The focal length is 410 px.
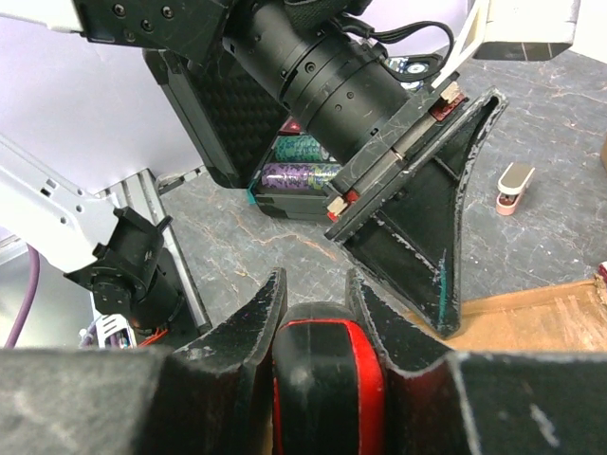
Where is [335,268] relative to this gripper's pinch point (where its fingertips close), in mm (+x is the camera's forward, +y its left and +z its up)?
(344, -33, -32)

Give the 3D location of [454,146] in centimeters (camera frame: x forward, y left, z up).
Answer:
(18.3, -6.9, 3.7)

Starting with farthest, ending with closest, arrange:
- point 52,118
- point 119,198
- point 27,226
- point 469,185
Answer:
point 119,198, point 52,118, point 469,185, point 27,226

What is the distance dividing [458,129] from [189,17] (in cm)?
14.0

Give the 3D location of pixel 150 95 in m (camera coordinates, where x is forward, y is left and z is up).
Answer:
(0.660, 0.241, 0.210)

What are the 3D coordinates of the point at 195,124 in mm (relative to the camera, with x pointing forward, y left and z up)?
(469, 121, 116)

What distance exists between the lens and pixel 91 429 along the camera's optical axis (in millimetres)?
31

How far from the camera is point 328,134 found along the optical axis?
22.6 cm

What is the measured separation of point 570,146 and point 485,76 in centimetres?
21.0

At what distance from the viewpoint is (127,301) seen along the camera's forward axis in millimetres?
411

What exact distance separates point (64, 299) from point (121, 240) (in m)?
0.240

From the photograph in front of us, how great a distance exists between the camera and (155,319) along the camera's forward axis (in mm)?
468

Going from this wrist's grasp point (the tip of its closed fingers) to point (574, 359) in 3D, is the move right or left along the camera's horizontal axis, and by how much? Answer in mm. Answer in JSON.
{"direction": "right", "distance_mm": 17}

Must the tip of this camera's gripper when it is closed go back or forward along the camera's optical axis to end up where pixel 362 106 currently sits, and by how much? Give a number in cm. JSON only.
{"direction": "forward", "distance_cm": 6.4}

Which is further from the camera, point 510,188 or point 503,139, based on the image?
point 503,139

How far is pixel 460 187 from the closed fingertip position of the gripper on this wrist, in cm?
8.2

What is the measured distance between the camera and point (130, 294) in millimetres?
409

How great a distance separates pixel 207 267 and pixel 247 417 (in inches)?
19.60

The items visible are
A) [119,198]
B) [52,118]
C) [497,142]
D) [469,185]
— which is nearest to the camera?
[469,185]

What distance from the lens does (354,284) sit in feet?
0.408

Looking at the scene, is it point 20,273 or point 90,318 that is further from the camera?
point 20,273

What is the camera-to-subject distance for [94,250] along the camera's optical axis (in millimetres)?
381

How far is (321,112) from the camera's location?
0.221 m

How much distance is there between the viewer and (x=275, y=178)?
533 mm

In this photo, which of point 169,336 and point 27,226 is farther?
point 169,336

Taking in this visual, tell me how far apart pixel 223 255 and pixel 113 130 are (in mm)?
299

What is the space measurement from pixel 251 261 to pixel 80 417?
0.506 meters
